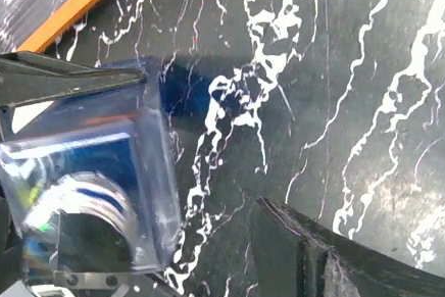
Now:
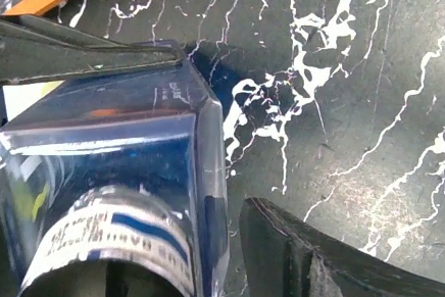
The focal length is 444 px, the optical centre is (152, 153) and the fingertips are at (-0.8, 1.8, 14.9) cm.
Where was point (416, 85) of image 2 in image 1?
[359, 55]
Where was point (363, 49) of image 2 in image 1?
[310, 33]
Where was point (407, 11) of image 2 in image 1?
out of view
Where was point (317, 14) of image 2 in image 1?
[268, 10]
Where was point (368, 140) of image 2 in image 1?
[328, 111]
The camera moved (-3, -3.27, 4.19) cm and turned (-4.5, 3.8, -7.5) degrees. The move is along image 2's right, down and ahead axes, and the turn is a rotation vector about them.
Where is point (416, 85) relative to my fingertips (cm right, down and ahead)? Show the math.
Same point in image 1: (359, 55)
Lens distortion: small
Corrected for the turn = (359, 55) rotated by (4.5, -3.8, 7.5) degrees = (341, 47)
Shift in x = 341 - 416 = -75 px
Pixels from centre = 341 - 152 = 189 px
Depth = (focal length × move right - pixels from centre × move ahead) / shift = (444 × (-3) - 189 × 4.19) / (-75) = (-1332 - 791.91) / (-75) = -2123.91 / (-75) = 28.3 cm
Right of the camera ≈ 17.0 cm
Down from the camera ≈ -4.4 cm
Offset = (right, down, depth) - fingertips = (17.0, -4.4, 28.3) - (-0.8, 1.8, 14.9) = (17.8, -6.2, 13.4) cm
Would closing now pinch that exact spot? no
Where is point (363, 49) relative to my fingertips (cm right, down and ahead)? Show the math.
Same point in image 1: (310, 33)
Lens distortion: small
Corrected for the turn = (310, 33) rotated by (4.5, -3.8, 7.5) degrees = (297, 18)
Shift in x = 297 - 363 = -66 px
Pixels from centre = 297 - 152 = 145 px
Depth = (focal length × move right - pixels from centre × move ahead) / shift = (444 × (-3) - 145 × 4.19) / (-66) = (-1332 - 607.55) / (-66) = -1939.55 / (-66) = 29.4 cm
Right of the camera ≈ 14.1 cm
Down from the camera ≈ -7.0 cm
Offset = (right, down, depth) - fingertips = (14.1, -7.0, 29.4) - (-0.8, 1.8, 14.9) = (14.9, -8.8, 14.5) cm
Would closing now pinch that exact spot? no
